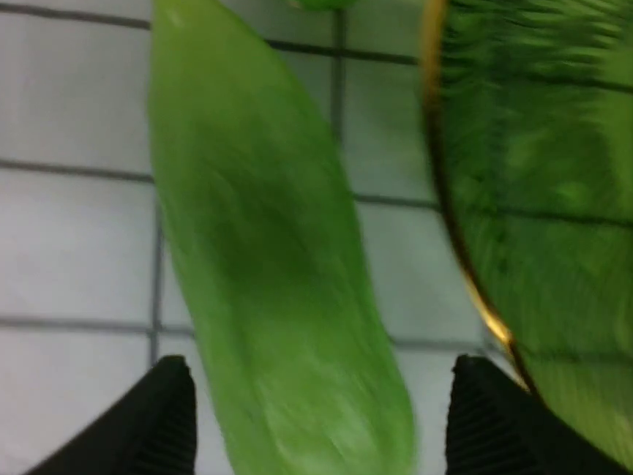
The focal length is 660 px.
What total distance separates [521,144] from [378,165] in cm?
4.2

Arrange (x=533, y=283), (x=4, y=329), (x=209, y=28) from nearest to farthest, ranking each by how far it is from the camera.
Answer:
(x=209, y=28) < (x=4, y=329) < (x=533, y=283)

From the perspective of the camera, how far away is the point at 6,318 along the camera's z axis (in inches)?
6.67

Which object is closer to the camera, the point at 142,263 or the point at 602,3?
the point at 142,263

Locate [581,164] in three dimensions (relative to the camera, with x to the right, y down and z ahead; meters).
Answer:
(0.079, -0.022, 0.198)

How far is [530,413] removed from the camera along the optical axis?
93 mm

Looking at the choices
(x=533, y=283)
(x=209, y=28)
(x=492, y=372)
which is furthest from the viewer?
(x=533, y=283)

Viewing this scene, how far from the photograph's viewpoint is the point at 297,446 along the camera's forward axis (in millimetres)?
141

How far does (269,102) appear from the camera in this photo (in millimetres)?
143

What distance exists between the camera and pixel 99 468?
3.08 inches

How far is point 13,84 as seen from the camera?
0.557 feet

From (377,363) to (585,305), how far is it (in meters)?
0.086

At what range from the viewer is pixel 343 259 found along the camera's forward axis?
5.74 inches

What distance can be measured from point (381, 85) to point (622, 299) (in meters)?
0.098

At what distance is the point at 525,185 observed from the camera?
0.633ft

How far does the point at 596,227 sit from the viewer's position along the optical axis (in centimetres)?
19.9

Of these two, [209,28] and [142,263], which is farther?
[142,263]

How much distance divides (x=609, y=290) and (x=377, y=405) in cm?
9.6

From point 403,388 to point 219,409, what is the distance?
1.68 inches

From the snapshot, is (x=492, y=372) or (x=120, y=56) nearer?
(x=492, y=372)

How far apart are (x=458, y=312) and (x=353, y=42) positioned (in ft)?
0.274

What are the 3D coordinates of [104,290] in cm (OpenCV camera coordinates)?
(-5.6, 1.4, 17.4)

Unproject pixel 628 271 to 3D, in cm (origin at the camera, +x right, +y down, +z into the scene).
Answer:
(9.5, 1.0, 20.2)
